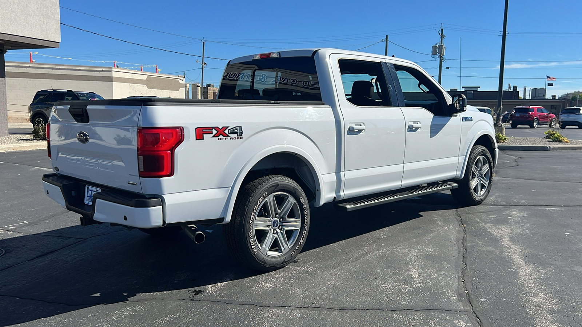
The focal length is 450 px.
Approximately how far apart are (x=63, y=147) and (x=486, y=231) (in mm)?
4741

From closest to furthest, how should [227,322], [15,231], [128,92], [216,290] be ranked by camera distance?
[227,322], [216,290], [15,231], [128,92]

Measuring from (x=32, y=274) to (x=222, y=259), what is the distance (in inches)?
68.5

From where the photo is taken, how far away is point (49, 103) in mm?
19203

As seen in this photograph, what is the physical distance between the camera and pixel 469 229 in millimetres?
5535

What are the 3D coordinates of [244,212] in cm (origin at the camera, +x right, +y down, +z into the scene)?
(-40, 42, 384)

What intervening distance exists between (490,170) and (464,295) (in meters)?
3.79

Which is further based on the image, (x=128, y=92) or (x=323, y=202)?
(x=128, y=92)

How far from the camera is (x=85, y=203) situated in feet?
13.1

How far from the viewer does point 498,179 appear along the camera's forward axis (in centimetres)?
916

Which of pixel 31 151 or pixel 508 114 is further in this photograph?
pixel 508 114

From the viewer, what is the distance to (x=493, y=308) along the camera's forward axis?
11.2ft

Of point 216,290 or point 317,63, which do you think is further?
point 317,63

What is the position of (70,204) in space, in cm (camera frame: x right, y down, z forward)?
(-195, 36, 401)

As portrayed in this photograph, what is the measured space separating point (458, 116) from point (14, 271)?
5.46 meters

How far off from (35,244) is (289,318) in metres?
3.36

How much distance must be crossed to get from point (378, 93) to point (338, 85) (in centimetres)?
79

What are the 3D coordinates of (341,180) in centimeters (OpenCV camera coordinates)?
(52, 18, 466)

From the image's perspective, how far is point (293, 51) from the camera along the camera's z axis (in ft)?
16.5

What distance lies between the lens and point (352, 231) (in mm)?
5473

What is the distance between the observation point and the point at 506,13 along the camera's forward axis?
18.8 meters

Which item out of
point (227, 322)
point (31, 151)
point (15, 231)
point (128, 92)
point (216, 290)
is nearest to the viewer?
point (227, 322)

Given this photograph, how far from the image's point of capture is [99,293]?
3.74 metres
